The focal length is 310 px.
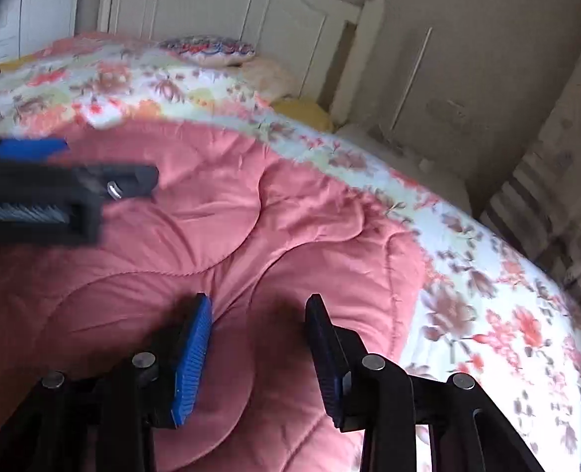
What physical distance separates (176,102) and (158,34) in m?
1.212

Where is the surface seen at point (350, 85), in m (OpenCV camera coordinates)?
(0.235, -0.555, 1.024)

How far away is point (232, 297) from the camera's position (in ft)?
0.409

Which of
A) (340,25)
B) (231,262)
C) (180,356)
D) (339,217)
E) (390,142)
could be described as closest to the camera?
(180,356)

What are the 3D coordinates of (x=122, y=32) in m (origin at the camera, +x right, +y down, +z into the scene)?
(-0.896, -1.134, 1.220)

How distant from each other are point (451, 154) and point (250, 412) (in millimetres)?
1210

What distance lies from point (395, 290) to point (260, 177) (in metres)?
0.096

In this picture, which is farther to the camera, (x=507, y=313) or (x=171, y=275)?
(x=507, y=313)

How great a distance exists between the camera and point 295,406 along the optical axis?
0.094 meters

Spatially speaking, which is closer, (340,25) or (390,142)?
(340,25)

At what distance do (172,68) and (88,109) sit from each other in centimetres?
20.8

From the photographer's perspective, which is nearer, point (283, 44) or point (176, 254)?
point (176, 254)

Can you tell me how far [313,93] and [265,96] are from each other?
266mm

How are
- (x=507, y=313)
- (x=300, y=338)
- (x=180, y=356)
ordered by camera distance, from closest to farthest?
(x=180, y=356) < (x=300, y=338) < (x=507, y=313)

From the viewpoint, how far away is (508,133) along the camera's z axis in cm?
90.2

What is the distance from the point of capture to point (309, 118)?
3.366ft

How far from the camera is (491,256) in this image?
385 mm

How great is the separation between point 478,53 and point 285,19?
74.1cm

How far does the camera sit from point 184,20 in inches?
43.12

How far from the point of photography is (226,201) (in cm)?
14.8

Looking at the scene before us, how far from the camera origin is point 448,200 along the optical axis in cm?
90.6

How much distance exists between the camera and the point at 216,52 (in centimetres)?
85.6

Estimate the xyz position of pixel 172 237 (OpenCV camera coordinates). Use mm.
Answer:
(-52, 1, 127)
